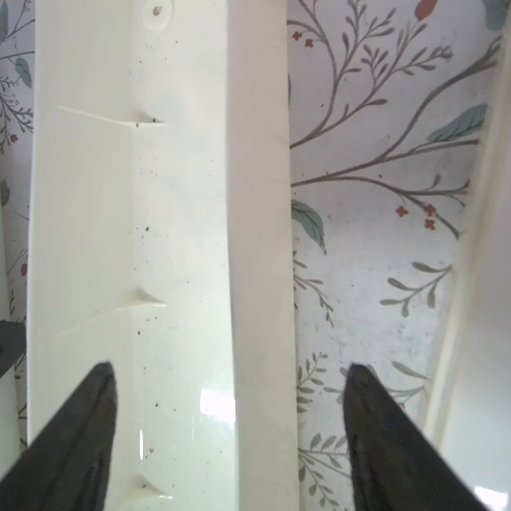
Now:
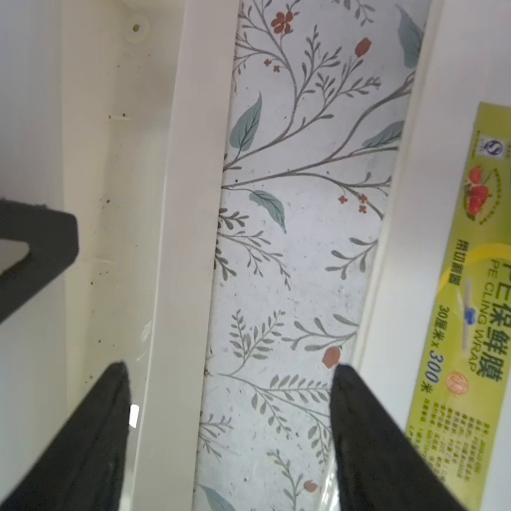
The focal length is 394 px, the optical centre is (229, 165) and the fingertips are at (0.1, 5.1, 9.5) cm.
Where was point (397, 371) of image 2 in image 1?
[493, 464]
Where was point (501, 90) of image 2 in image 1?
out of view
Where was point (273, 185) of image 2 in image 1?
[308, 193]
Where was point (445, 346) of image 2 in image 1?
out of view
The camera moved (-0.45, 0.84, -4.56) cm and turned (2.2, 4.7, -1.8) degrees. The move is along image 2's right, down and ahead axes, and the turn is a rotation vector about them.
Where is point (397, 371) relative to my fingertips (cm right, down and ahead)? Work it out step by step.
Match in image 1: (493, 464)
Lens distortion: small
With the camera's turn undone = (493, 464) rotated by (-2.2, -4.7, 1.8) degrees = (446, 481)
Parallax in y = 481 - 371 = 110 px
Pixels from centre = 481 - 165 = 316 px
Depth = (focal length * move down - pixels from centre * move ahead) / parallax = (394 * 0.84 - 316 * (-4.56)) / 110 = (330.96 - (-1440.96)) / 110 = 1771.92 / 110 = 16.1 cm
Right of the camera ≈ 6.9 cm
Down from the camera ≈ 7.9 cm
Offset = (right, down, depth) - fingertips = (6.9, 7.9, 16.1) - (0.1, 5.1, 9.5) = (6.8, 2.8, 6.6) cm
Would closing now pinch that exact spot? no
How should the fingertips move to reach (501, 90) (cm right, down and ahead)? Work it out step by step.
Match in image 1: out of view, so can't triangulate
Estimated depth ≈ 16.0 cm
Right of the camera ≈ 11.1 cm
Down from the camera ≈ -2.8 cm
Offset = (right, down, depth) - fingertips = (11.1, -2.8, 16.0) - (0.1, 5.1, 9.5) = (11.0, -7.9, 6.5) cm
Would closing now pinch that exact spot? no
